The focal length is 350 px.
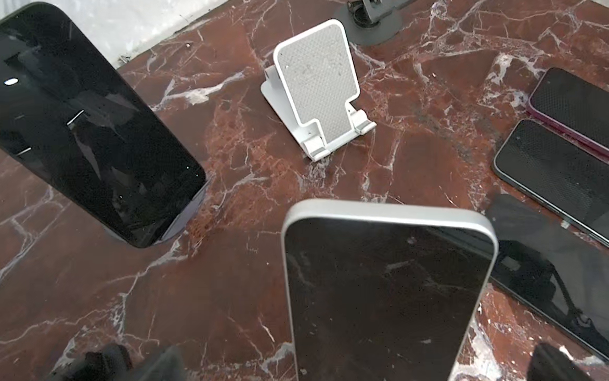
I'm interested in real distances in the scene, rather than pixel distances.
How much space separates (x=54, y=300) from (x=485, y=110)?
0.406m

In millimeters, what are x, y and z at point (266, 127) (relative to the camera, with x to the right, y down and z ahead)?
(-36, -59, 358)

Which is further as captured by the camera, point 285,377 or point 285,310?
point 285,310

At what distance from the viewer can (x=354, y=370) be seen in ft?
0.530

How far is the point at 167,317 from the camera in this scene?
0.286m

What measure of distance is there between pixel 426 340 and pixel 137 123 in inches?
8.78

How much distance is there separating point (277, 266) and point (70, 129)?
16.1cm

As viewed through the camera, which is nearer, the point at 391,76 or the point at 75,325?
the point at 75,325

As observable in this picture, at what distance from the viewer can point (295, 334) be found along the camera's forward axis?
0.151 m

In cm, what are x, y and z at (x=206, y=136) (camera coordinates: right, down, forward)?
(-9.4, -5.1, 36.3)

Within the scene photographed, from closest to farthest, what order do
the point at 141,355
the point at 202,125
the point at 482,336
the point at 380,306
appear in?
the point at 380,306 < the point at 482,336 < the point at 141,355 < the point at 202,125

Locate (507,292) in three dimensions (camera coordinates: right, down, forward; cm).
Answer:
(15.5, 7.2, 25.1)

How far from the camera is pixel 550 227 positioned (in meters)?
0.264

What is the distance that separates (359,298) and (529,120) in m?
0.287

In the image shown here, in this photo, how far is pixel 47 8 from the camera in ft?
0.698

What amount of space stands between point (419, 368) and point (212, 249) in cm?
19.8

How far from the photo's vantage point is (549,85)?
1.074ft

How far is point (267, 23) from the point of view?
17.08 inches

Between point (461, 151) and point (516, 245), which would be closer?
point (516, 245)

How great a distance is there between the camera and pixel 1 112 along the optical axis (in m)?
0.210

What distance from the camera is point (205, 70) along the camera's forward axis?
1.333ft

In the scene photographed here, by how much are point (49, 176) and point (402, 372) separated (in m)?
0.222

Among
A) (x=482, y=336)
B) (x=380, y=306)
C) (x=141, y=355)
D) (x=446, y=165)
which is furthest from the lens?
(x=446, y=165)
